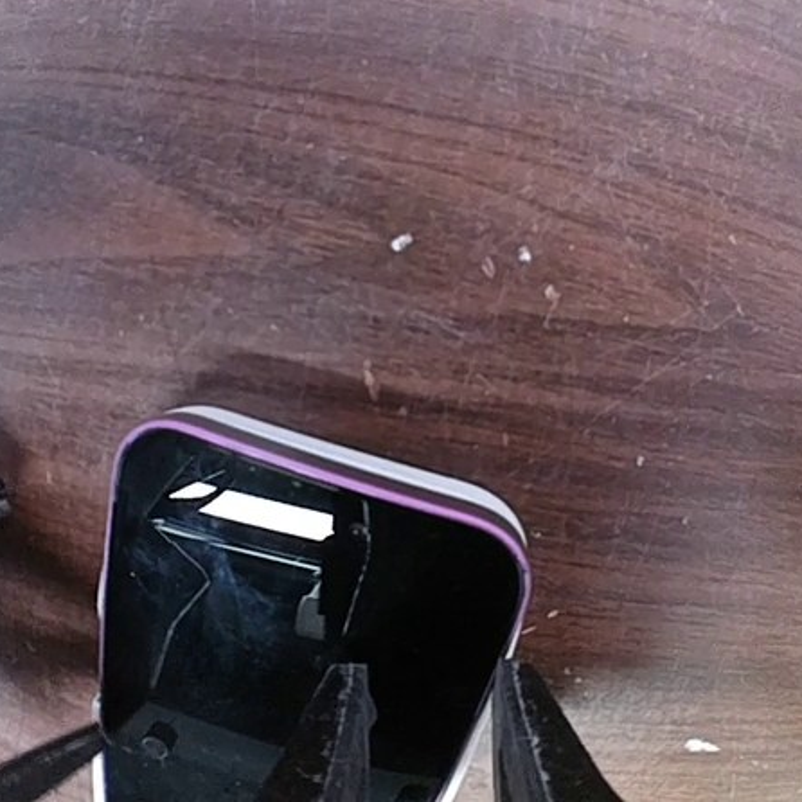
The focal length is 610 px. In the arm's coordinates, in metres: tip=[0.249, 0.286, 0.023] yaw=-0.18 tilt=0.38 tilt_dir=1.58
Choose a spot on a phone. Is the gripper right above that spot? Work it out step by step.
Phone: at (274, 554)
Where the gripper would land: (439, 693)
Offset right in the picture ~ -0.026 m
Offset up in the picture ~ 0.025 m
Picture right, in the arm's axes = (cos(yaw), sin(yaw)) = (cos(-0.18), sin(-0.18)) = (0.984, -0.179)
Picture up, in the arm's axes = (-sin(yaw), cos(yaw)) = (0.179, 0.984)
Move = offset right * picture right + offset up * picture up = -0.026 * (0.984, -0.179) + 0.025 * (0.179, 0.984) = (-0.021, 0.029) m
Target = tip + move = (0.249, 0.286) + (-0.021, 0.029) = (0.228, 0.315) m
Distance to move = sqrt((-0.021)**2 + 0.029**2) = 0.036 m
Lined up (within 0.02 m)? 0.036 >= 0.02, so no
